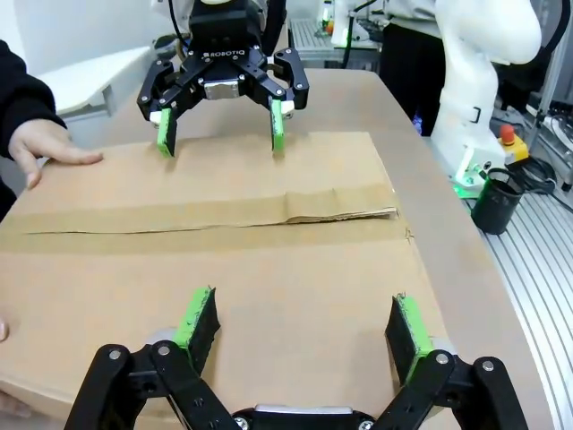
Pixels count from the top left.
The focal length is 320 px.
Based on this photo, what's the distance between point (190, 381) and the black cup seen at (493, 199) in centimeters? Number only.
57.5

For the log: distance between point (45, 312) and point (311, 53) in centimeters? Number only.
144.5

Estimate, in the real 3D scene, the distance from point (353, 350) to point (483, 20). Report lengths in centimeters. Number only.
55.1

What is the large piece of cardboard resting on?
A brown table

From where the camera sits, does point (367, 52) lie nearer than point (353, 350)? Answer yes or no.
no

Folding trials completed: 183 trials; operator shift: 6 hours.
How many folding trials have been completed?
183 trials

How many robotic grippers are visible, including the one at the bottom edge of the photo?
There are two robotic grippers visible.

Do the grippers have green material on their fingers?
Yes, they do.

